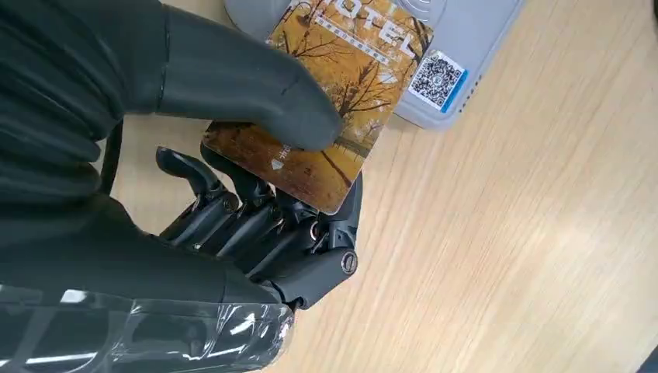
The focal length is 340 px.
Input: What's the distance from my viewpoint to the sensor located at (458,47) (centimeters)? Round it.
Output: 14 centimeters
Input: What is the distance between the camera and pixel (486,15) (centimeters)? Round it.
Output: 14 centimeters
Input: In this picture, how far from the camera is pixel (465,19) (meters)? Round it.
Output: 0.14 meters
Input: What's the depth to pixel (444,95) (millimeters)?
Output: 152 millimeters
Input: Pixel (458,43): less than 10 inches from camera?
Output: yes
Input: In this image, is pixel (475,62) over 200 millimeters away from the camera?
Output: no
